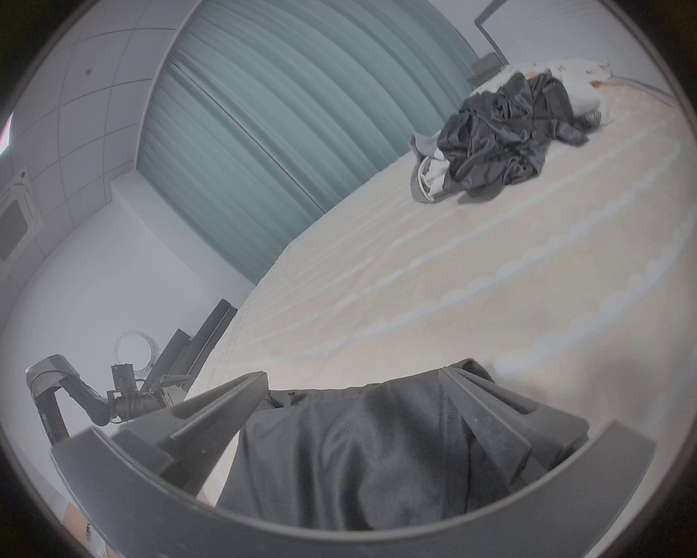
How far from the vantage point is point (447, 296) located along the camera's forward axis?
170 mm

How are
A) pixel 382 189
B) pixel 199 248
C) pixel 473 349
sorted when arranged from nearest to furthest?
pixel 473 349, pixel 382 189, pixel 199 248

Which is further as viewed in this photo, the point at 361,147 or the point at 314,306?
the point at 361,147

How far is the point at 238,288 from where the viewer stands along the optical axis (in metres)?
2.375

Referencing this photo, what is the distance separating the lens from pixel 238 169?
4.785 feet

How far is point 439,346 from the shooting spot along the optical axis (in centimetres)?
14.2

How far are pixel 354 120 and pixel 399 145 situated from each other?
1.204 ft

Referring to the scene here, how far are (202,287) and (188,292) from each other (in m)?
0.194

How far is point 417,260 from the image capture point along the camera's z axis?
0.791 ft

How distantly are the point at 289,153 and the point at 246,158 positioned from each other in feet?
1.456

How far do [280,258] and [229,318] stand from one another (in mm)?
1518

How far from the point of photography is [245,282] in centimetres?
246.7

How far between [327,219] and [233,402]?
3.522 ft

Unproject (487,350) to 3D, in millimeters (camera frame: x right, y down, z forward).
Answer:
(100, 51, 112)

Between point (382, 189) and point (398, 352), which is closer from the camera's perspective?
point (398, 352)

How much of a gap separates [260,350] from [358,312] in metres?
0.290

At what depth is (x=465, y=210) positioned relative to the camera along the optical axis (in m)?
0.236

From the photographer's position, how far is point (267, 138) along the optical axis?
125.3cm

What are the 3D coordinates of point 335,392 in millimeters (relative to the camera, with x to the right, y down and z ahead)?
(-13, 114, 174)

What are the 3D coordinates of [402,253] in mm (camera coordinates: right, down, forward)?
(81, -40, 278)

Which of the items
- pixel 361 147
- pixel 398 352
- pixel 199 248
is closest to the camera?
pixel 398 352

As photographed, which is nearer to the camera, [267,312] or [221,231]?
[267,312]

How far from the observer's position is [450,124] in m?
0.217
